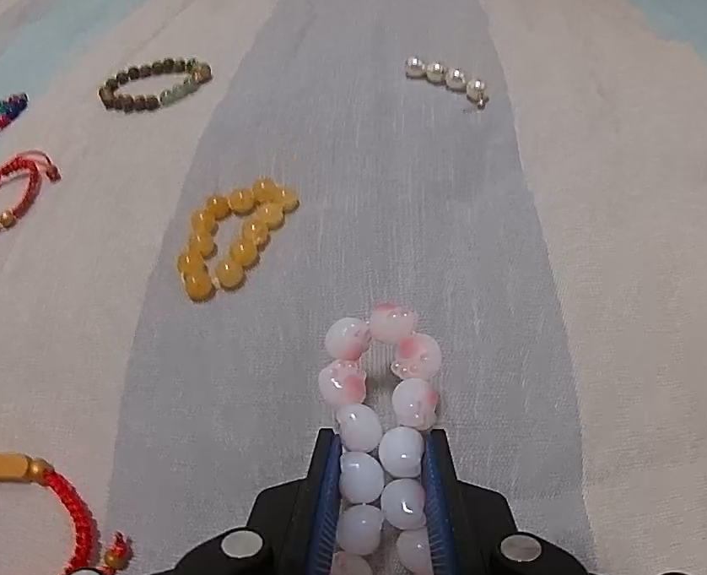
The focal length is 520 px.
point (74, 292) z distance from camera - 0.187 metres
point (143, 51) depth - 0.322 metres
camera depth of point (283, 515) - 0.084 metres
point (445, 359)/point (146, 228) closer to camera - point (445, 359)
point (229, 56) depth from viewpoint - 0.295 metres
point (693, 366) depth - 0.150 metres
